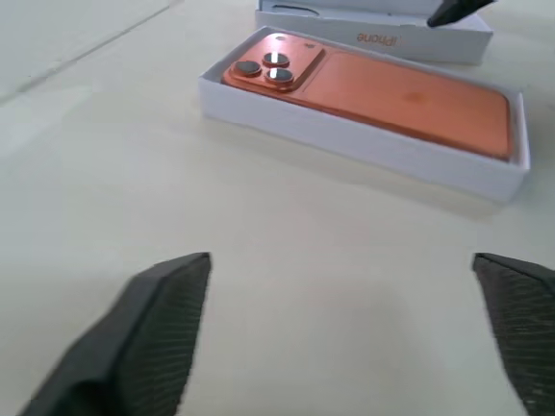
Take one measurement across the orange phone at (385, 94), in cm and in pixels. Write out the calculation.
Physical size ≈ 15.7 cm
Endpoints: (242, 56), (510, 128)
Apparent size = √((510 − 242)² + (128 − 56)²) = 278 px
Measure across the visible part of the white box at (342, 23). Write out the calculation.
Physical size ≈ 18.3 cm
Endpoints: (256, 16), (491, 35)
Apparent size = √((491 − 256)² + (35 − 16)²) = 236 px
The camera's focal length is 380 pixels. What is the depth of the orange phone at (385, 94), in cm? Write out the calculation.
Depth = focal length × physical size ÷ apparent size = 380 × 15.7 ÷ 278 = 21.5 cm
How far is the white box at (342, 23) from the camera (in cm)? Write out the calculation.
Depth = focal length × physical size ÷ apparent size = 380 × 18.3 ÷ 236 = 29.5 cm
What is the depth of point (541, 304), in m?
0.073
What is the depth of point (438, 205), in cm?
19.9
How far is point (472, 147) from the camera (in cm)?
18.9
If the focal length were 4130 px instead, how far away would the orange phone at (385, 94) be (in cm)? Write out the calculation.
Depth = focal length × physical size ÷ apparent size = 4130 × 15.7 ÷ 278 = 233.2 cm
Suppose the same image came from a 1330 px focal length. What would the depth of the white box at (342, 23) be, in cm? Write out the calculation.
Depth = focal length × physical size ÷ apparent size = 1330 × 18.3 ÷ 236 = 103.1 cm
